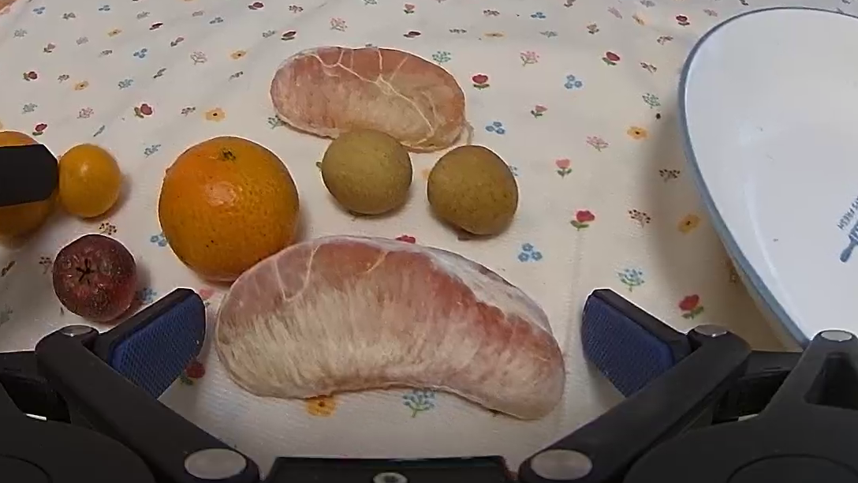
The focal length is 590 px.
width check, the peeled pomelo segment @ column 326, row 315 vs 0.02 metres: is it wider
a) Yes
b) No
a) Yes
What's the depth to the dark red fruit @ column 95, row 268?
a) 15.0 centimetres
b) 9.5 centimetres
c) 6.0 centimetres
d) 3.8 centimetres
a) 15.0 centimetres
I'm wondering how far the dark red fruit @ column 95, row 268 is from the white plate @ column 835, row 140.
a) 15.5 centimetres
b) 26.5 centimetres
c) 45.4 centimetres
b) 26.5 centimetres
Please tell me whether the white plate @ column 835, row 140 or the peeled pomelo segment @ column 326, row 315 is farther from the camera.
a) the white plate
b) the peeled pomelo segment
a) the white plate
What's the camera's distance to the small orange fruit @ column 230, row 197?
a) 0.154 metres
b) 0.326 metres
a) 0.154 metres
